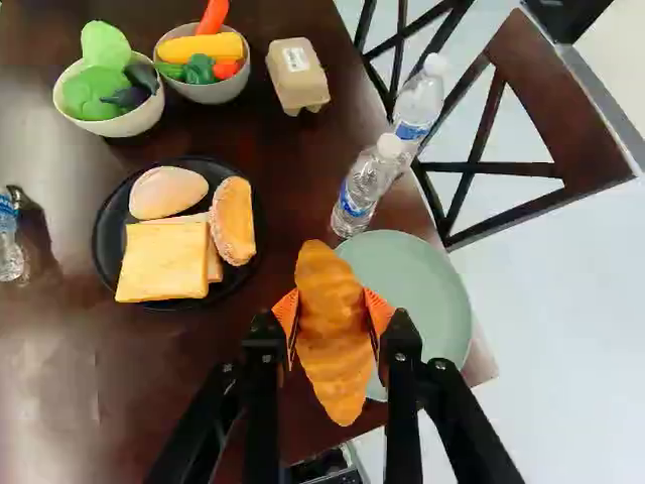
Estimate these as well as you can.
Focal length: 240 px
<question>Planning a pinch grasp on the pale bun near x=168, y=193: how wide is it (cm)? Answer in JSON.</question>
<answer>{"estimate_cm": 7.2}</answer>
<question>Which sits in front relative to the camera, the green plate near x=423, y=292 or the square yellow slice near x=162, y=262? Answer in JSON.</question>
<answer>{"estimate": "square yellow slice"}</answer>
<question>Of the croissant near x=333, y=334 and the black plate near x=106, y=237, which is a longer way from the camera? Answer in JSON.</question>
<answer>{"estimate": "black plate"}</answer>
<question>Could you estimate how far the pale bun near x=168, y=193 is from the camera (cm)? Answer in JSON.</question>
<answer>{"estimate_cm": 35.3}</answer>
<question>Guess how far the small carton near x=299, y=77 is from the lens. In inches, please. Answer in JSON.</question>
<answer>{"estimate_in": 16.9}</answer>
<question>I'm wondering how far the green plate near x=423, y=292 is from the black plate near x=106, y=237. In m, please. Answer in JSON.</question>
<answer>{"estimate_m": 0.503}</answer>
